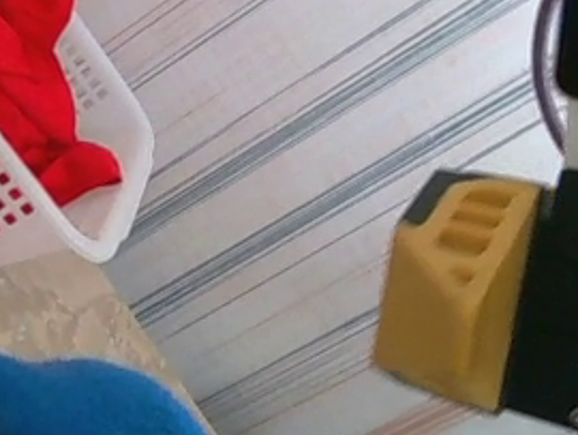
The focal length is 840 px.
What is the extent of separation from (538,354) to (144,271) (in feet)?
1.897

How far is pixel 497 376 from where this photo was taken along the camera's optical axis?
0.223 m

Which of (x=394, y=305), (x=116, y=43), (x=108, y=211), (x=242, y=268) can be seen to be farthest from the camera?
(x=242, y=268)

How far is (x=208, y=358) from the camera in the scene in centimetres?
80.0

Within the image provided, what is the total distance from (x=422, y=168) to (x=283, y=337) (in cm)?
20.2

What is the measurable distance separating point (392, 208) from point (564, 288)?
1.731ft

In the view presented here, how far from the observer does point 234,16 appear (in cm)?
71.3

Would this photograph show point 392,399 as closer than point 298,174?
No

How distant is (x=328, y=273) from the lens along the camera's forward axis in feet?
2.545

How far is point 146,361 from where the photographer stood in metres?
0.692

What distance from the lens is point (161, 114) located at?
736mm

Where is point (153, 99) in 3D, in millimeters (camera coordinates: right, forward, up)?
(-121, 733, 105)

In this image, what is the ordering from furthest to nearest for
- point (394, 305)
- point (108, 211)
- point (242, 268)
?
point (242, 268) → point (108, 211) → point (394, 305)

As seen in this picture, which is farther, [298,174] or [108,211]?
[298,174]

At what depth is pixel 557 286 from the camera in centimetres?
23.1

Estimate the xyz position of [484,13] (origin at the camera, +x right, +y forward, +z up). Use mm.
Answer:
(158, 709, 167)

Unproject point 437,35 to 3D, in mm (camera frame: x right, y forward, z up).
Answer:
(121, 715, 152)

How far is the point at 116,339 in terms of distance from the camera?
0.659 meters

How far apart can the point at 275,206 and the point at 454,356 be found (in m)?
0.594

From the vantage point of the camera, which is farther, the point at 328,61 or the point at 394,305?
the point at 328,61

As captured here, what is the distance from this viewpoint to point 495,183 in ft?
0.710

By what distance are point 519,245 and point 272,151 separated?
0.547 meters

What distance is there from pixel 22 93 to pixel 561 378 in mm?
413
